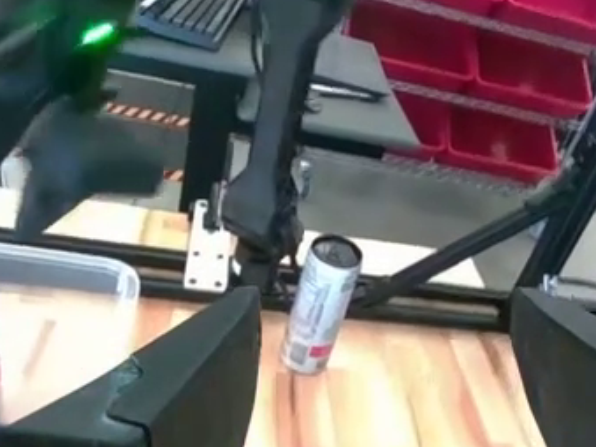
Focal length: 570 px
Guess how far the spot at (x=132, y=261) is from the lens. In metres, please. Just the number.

0.721

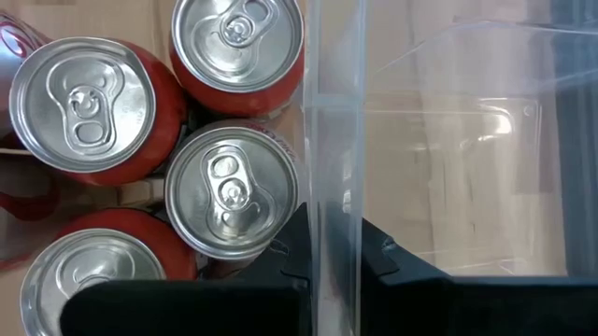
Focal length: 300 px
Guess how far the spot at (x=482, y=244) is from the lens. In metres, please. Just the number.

0.265

